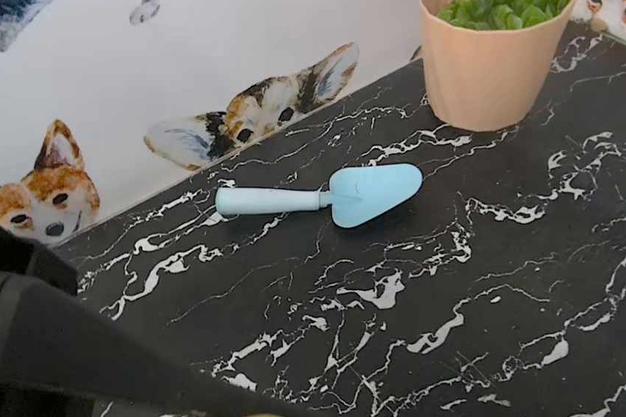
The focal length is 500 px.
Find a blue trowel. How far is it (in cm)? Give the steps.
Pixel: (365, 191)
Edge pixels: (226, 216), (420, 186)
Apparent size = sqrt((420 - 226)^2 + (216 - 186)^2) = 196 px
Actual size: about 18.6 cm
Depth = focal length * actual size / apparent size = 500 * 18.6 / 196 = 47.4 cm
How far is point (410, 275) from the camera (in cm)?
42.2
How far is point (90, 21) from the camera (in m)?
0.462
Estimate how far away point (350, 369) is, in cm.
38.0
